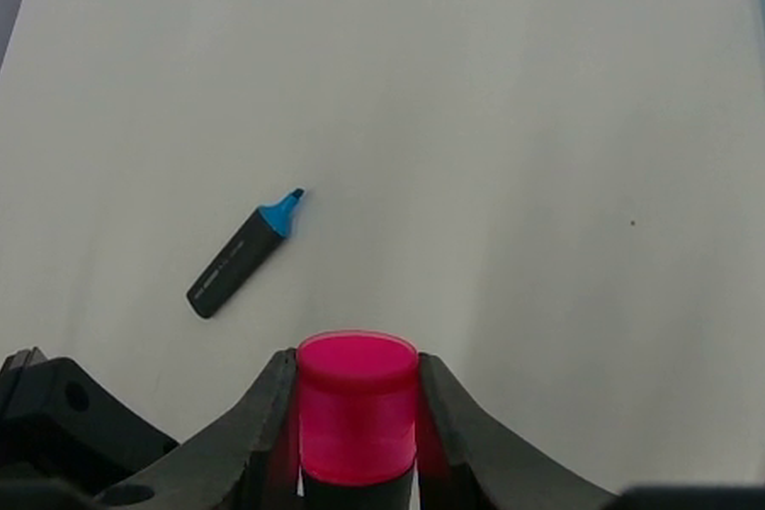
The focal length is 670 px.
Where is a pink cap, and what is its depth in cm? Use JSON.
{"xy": [357, 390], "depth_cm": 13.4}
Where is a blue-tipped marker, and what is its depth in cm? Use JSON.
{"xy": [267, 226], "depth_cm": 38.6}
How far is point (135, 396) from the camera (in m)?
0.43
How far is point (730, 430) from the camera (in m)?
0.27
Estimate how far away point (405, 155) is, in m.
0.37
